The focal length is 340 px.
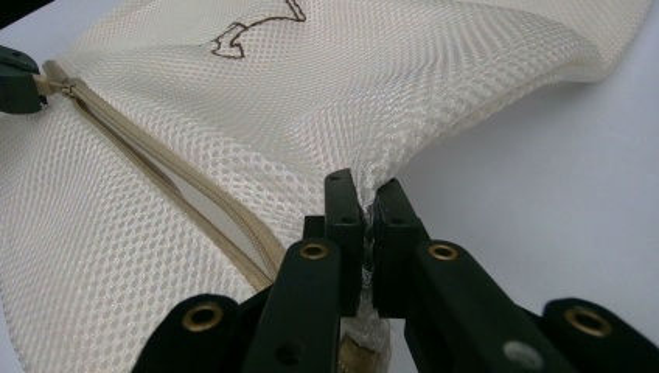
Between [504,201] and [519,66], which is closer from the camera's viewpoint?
[519,66]

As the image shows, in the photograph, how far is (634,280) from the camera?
14.5 cm

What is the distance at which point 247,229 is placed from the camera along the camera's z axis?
0.112 m

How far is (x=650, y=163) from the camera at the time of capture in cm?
17.1

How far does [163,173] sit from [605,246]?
0.203 metres

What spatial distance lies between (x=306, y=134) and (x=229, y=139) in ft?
0.129

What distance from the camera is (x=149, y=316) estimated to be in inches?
4.28

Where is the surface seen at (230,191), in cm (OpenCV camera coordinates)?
(-3.5, 0.2, 12.1)

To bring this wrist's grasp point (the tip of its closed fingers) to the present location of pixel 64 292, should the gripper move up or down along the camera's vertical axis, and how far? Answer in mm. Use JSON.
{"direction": "down", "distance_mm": 35}

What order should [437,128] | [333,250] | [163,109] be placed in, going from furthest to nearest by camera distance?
1. [163,109]
2. [437,128]
3. [333,250]

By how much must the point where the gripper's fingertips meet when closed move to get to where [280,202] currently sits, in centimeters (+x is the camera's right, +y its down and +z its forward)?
(-2.5, -0.1, 0.0)

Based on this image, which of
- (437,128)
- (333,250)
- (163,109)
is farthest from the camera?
(163,109)

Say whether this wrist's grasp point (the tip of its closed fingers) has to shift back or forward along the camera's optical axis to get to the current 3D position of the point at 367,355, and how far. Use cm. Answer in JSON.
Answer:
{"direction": "back", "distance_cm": 2.5}

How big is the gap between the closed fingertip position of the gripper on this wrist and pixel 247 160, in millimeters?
45

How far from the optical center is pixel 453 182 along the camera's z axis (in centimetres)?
18.4

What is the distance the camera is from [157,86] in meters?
0.194

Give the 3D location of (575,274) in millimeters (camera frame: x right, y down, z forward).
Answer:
(110, 39, 150)

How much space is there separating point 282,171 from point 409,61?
112mm

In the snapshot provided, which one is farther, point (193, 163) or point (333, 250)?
point (193, 163)

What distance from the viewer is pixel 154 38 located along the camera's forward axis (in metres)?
0.295

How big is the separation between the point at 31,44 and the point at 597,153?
501 millimetres

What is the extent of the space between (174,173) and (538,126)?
0.196m

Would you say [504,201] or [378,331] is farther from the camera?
[504,201]

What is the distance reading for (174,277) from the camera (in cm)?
11.4

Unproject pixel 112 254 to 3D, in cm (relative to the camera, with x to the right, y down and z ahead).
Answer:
(-8.5, 2.7, 13.2)

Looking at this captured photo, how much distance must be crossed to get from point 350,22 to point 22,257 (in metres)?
0.224

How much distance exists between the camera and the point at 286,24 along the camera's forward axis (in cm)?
23.9
